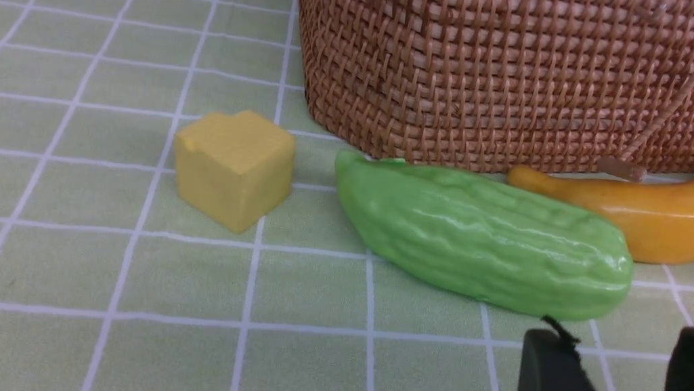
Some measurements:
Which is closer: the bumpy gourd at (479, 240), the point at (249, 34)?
the bumpy gourd at (479, 240)

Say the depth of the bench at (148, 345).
218mm

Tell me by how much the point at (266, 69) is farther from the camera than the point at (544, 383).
258mm

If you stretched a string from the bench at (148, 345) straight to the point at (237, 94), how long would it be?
152mm

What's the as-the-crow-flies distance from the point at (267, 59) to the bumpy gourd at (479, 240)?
183mm

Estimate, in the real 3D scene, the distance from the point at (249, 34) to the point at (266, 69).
35mm

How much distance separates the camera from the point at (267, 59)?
354mm

